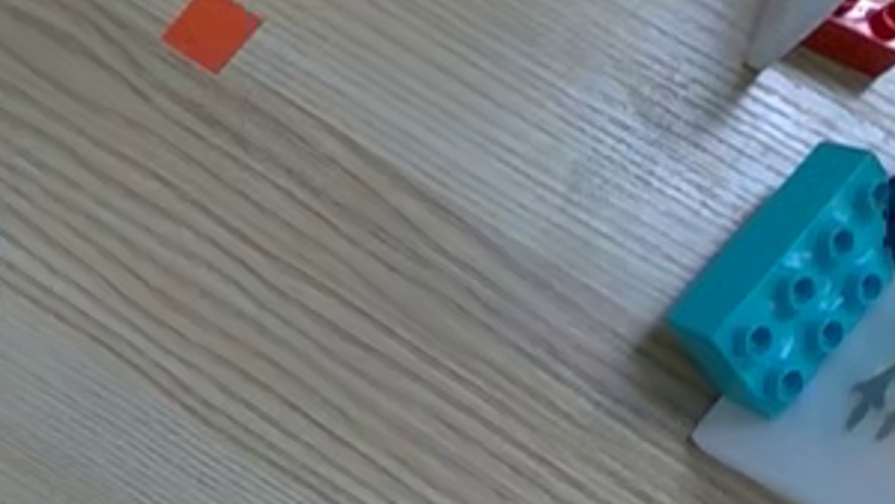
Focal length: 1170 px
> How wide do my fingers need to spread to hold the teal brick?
3.7 centimetres
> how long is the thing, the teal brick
6.7 centimetres
